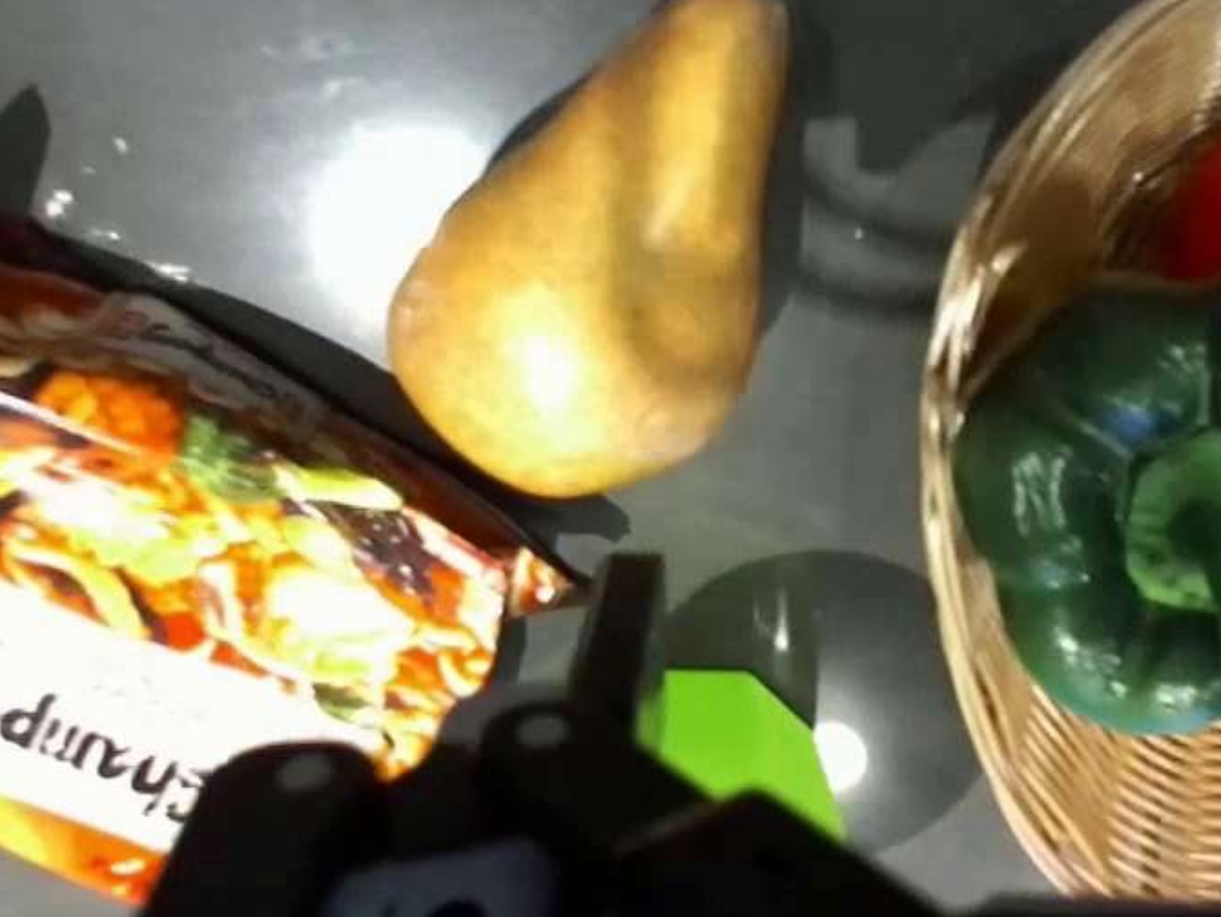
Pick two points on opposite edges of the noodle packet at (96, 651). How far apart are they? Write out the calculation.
True span: about 13.8 cm
Edges: (6, 850), (254, 308)
Span in pixels = sqrt((254 - 6)^2 + (850 - 308)^2) = 596 px
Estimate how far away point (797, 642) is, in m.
0.333
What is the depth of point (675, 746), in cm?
29.6
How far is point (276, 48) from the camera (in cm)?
27.4
